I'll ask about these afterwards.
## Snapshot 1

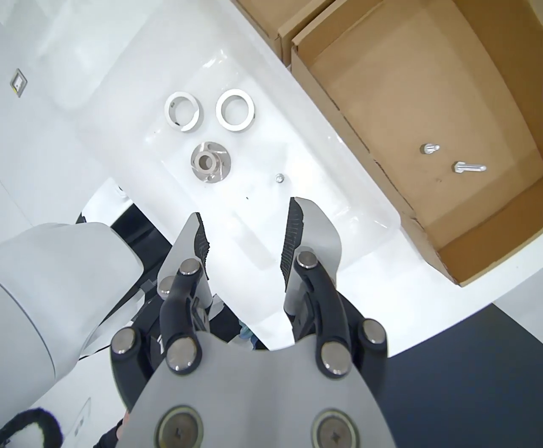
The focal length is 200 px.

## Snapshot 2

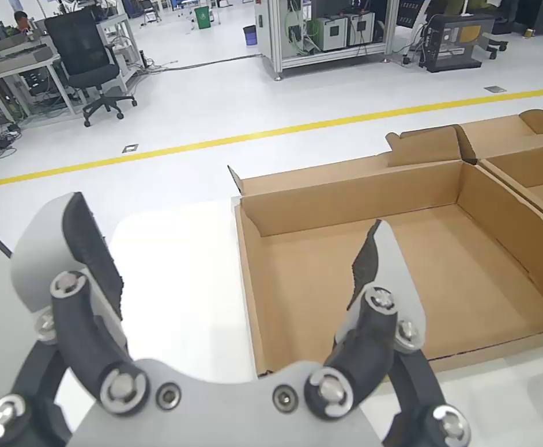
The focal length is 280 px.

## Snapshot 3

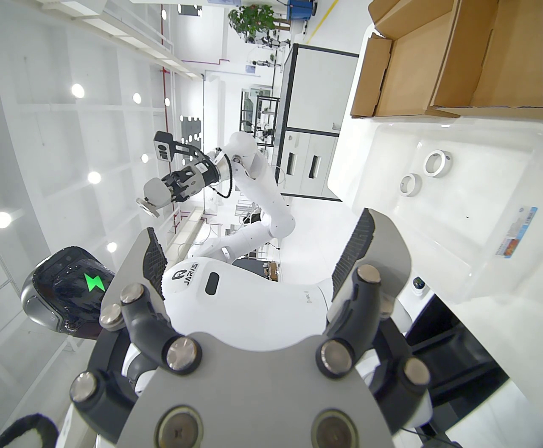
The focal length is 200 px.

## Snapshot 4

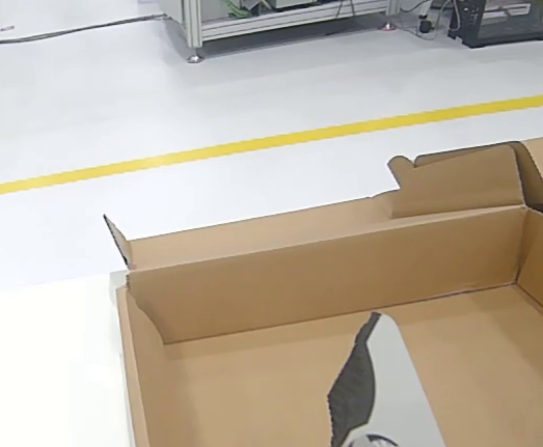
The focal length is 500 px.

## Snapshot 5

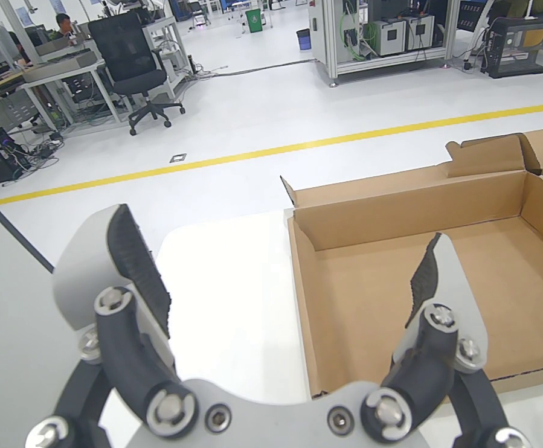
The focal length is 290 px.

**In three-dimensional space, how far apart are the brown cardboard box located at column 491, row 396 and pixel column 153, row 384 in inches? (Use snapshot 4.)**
8.8 in

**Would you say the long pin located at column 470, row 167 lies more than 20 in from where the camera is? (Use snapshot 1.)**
nope

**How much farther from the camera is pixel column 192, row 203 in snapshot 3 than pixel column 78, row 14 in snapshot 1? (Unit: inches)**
257.8 in

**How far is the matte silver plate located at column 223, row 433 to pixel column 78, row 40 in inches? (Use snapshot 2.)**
136.6 in

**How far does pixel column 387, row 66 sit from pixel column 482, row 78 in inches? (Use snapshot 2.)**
32.1 in

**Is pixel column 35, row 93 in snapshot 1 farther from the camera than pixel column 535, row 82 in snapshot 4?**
nope

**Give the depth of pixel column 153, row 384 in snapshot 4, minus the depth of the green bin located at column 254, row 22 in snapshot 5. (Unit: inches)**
-204.3 in

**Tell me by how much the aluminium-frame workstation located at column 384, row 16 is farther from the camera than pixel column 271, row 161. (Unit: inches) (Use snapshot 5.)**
29.4 in

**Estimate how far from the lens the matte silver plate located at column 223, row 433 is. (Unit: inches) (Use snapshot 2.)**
2.1 in

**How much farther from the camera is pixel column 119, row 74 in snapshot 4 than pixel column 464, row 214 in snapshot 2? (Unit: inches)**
100.0 in

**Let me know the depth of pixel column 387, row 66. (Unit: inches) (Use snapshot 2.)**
111.5 in

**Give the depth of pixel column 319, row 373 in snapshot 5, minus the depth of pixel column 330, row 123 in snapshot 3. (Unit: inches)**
-31.5 in

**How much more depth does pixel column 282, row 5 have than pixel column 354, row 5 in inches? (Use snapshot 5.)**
127.5 in

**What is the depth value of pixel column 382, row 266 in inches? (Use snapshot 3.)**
2.9 in

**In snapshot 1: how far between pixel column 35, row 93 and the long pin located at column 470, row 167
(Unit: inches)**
68.9 in

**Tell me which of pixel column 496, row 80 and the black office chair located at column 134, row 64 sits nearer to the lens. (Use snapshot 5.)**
pixel column 496, row 80

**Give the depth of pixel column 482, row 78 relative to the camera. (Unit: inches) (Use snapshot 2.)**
97.7 in

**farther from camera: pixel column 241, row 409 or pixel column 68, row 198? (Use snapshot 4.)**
pixel column 68, row 198

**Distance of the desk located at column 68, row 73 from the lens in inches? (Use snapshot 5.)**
112.5 in

